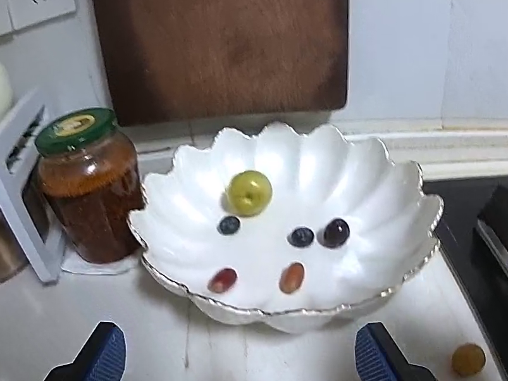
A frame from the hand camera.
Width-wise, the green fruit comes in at 4.7 cm.
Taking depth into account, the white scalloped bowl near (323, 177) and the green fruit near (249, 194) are 10.3 cm apart.
